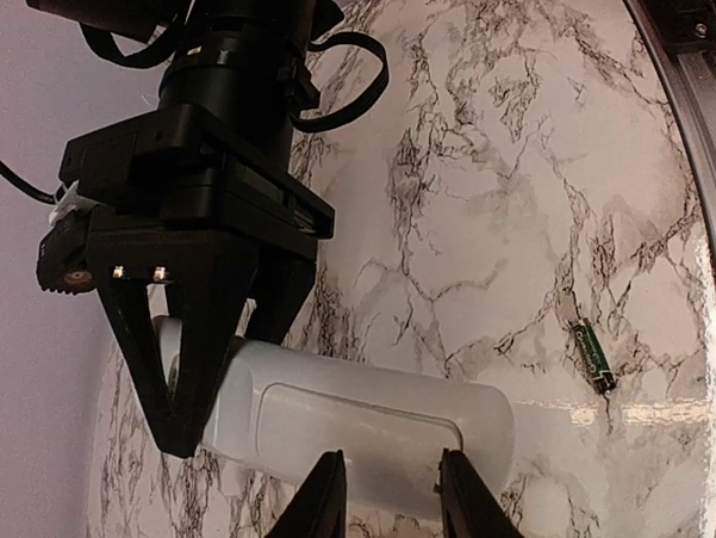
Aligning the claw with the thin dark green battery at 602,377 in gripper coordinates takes 10.9 centimeters to the right and 4.3 centimeters down.
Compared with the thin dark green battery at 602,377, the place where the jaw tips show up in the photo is lower.
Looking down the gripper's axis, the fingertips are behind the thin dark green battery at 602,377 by 7.9 centimeters.
